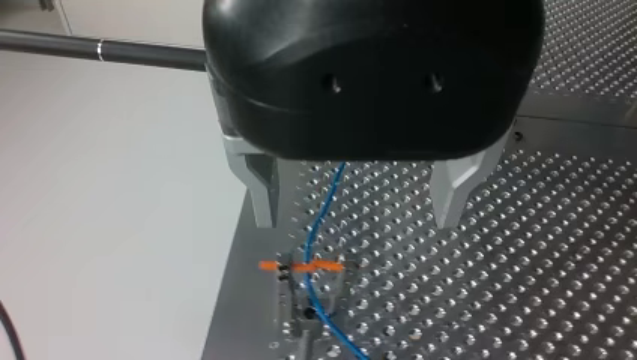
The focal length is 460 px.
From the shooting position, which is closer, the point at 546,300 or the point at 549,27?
the point at 546,300

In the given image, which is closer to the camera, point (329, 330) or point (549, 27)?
point (329, 330)

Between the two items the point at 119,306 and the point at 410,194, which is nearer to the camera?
the point at 119,306

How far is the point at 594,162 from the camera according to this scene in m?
0.499

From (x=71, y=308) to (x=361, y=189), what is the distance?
0.263 meters

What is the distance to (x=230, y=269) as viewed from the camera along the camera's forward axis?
1.211ft

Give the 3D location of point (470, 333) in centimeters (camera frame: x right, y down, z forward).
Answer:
(11.1, 10.6, 34.6)

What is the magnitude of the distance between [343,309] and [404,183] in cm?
15.9

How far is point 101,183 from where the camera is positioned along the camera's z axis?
44.8 cm

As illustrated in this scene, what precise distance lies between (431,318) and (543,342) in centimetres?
8.4

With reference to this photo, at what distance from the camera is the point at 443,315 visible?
35.5 centimetres

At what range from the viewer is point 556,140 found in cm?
52.2

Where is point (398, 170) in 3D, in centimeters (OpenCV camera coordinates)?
(7.7, -2.4, 46.6)

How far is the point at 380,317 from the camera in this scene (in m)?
0.350

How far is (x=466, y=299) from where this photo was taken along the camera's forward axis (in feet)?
1.201

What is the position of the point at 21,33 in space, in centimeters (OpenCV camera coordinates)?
(-41.9, -22.3, 63.3)

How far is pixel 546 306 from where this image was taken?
1.206ft

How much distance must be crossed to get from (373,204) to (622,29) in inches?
23.66

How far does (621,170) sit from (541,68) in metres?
0.204

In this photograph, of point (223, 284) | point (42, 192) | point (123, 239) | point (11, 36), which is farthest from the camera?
point (11, 36)

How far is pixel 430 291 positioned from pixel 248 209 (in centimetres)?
17.4

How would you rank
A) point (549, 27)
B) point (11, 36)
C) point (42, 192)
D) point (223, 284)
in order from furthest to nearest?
point (549, 27), point (11, 36), point (42, 192), point (223, 284)

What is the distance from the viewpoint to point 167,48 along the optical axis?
642 mm
